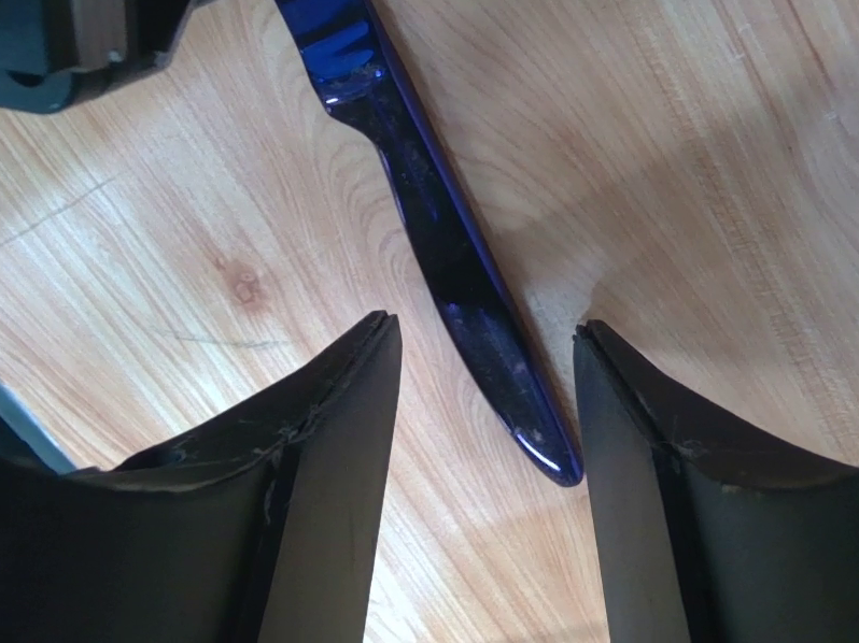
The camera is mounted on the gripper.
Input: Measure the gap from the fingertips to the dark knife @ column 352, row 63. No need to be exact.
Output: Around 0.06 m
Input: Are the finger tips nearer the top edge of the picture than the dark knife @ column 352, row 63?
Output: No
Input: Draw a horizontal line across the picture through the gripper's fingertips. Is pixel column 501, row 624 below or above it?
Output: Below
